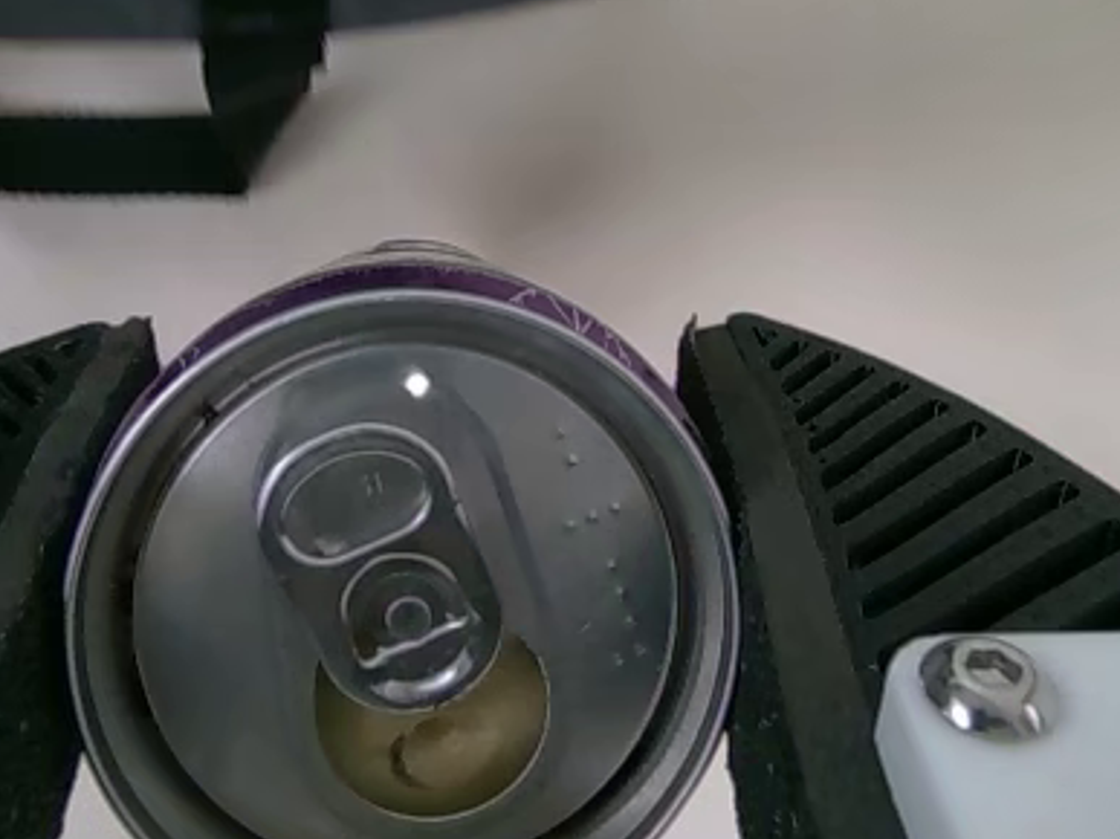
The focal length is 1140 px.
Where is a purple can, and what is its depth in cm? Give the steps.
Position in the image: (403, 574)
Endpoints: (87, 754), (708, 468)
Size in pixels = √((708 - 87)² + (754 - 468)²) = 684 px
Actual size ≈ 5.5 cm
Distance from the camera = focal length × actual size / size in pixels = 1140 × 5.5 / 684 = 9.2 cm
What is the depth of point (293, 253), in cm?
32.6
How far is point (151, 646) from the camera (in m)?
0.093
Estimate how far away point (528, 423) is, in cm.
9.6
